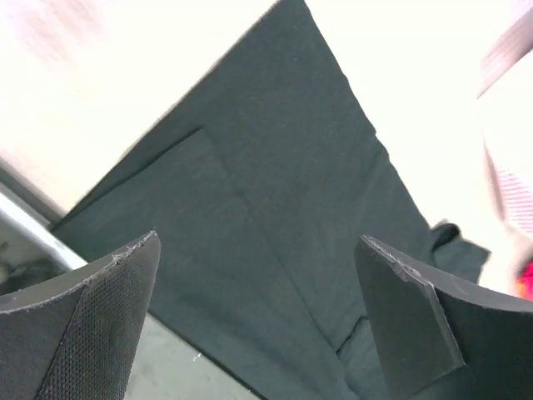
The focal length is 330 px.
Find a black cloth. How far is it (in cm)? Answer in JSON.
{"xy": [275, 192], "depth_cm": 37.1}
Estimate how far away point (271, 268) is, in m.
0.40
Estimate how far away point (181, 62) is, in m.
0.29
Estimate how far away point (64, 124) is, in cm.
26.7
